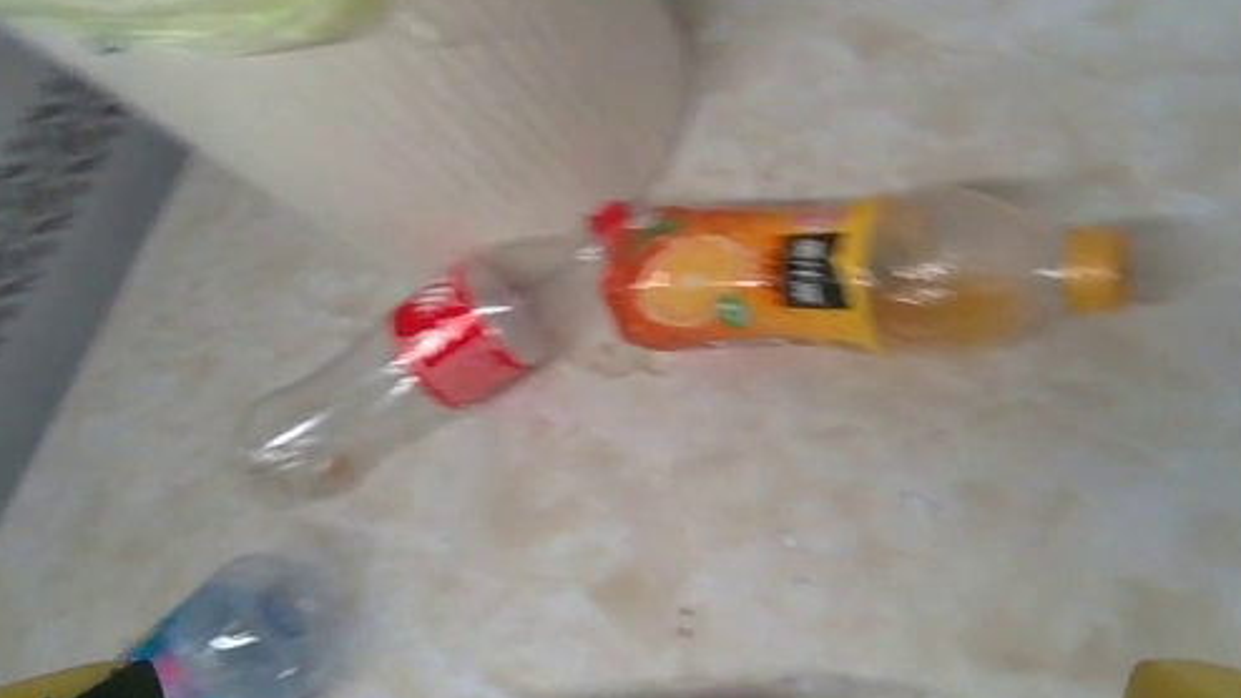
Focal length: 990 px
Q: A sideways reach starts at the orange-label bottle at <699, 274> and ends at the gold-brown cap at <1096, 282>. Which image direction is that, left or right?
A: right
Q: Which would use up less space in a suitcase: the orange-label bottle at <699, 274> or the gold-brown cap at <1096, 282>?
A: the gold-brown cap
Q: If the picture were gradually cropped from its left side, which of the orange juice bottle at <950, 264> or the orange-label bottle at <699, 274> would survive longer?
A: the orange juice bottle
Q: Is it false that the gold-brown cap at <1096, 282> is bigger than the orange juice bottle at <950, 264> in real life?
A: yes
